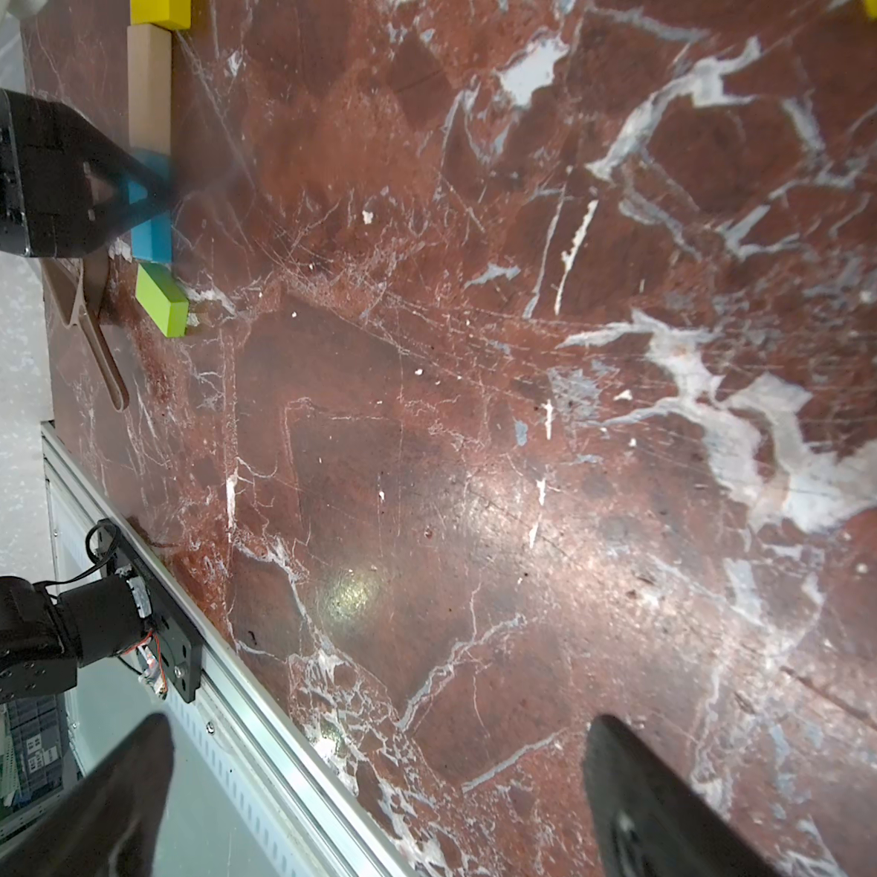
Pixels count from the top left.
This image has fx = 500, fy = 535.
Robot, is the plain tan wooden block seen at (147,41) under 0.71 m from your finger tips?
yes
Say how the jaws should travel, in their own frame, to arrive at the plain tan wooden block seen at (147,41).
0.134 m left, then 0.154 m up, then 0.289 m forward
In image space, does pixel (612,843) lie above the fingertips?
no
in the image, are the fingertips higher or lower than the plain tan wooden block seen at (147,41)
lower
